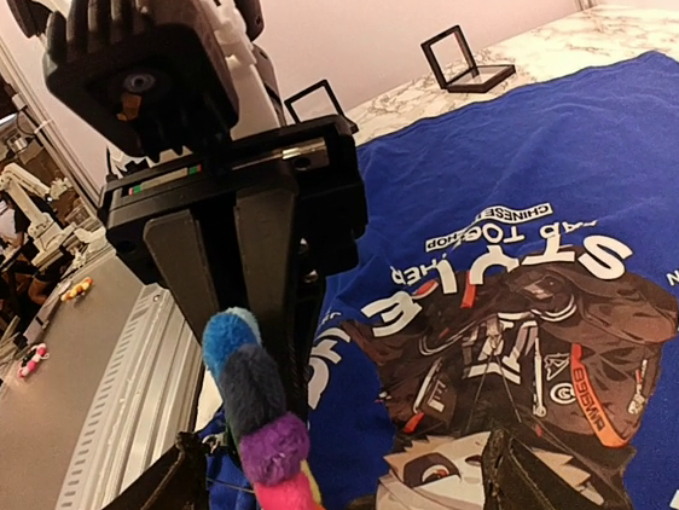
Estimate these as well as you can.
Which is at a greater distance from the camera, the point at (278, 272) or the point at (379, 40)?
the point at (379, 40)
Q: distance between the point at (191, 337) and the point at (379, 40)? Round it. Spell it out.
twenty-one inches
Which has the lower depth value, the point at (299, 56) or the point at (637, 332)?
the point at (637, 332)
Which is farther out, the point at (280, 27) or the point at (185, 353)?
the point at (280, 27)
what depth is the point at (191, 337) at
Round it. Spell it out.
fourteen inches
